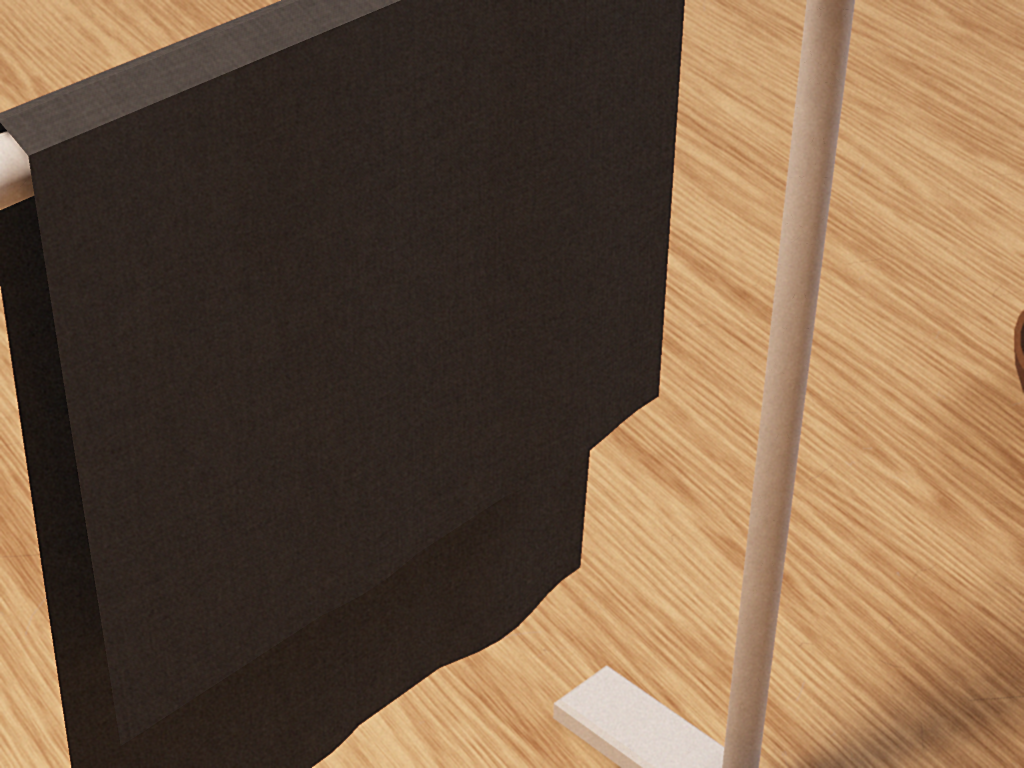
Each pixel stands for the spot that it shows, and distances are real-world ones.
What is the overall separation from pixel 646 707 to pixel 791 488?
0.16 metres

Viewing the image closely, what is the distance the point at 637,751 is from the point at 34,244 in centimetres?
42.7

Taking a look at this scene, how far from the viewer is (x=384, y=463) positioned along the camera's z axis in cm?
51.7

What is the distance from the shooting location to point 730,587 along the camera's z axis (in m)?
0.89

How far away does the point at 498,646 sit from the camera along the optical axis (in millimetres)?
861

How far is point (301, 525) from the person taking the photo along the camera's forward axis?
1.658ft

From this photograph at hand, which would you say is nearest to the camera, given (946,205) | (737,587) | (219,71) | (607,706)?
(219,71)

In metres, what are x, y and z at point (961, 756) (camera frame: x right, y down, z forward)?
(0.173, 0.143, 0.817)

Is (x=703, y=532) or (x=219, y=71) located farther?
(x=703, y=532)

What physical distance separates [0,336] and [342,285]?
1.926 ft

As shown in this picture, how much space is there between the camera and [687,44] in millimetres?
1281

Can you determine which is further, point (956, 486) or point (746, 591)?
point (956, 486)

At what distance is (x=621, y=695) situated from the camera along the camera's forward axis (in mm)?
823

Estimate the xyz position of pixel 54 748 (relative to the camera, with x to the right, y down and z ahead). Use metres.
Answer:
(-0.175, 0.139, 0.812)

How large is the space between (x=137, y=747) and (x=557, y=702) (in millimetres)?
310

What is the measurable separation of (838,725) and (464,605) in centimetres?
26.3

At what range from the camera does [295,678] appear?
1.870 ft

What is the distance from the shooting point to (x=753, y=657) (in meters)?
0.73

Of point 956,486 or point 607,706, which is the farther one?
point 956,486

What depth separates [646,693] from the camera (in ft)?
2.71

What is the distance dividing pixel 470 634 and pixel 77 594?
6.42 inches

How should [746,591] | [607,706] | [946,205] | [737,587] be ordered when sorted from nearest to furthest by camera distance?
[746,591], [607,706], [737,587], [946,205]

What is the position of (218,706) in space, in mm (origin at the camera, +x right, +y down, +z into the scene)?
(-76, 84, 551)
